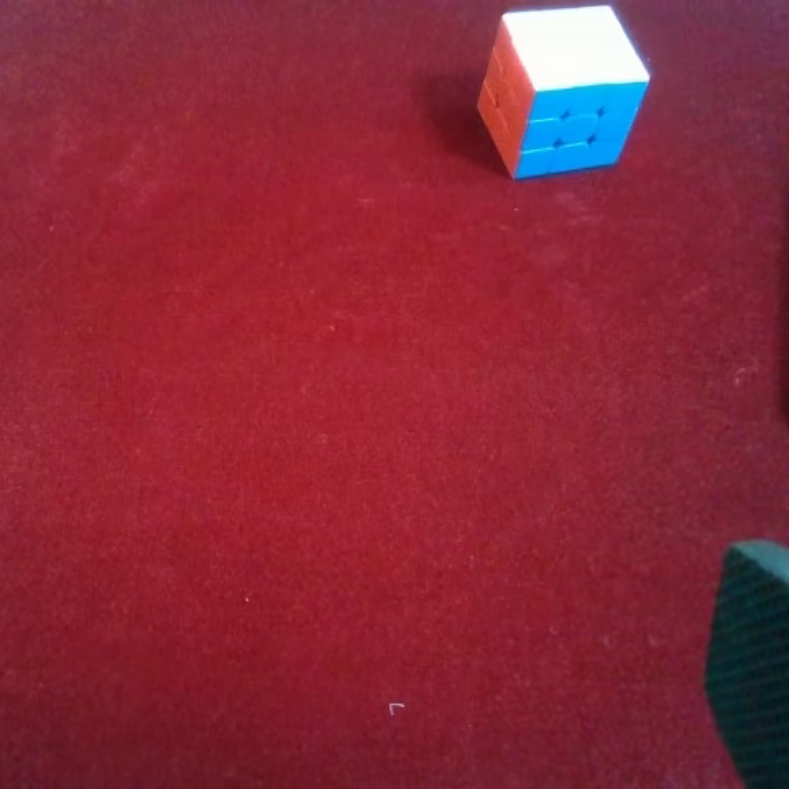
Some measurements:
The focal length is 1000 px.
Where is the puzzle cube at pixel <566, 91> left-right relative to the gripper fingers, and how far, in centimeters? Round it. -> right: 14
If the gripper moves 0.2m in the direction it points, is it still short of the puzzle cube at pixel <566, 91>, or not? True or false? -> True.
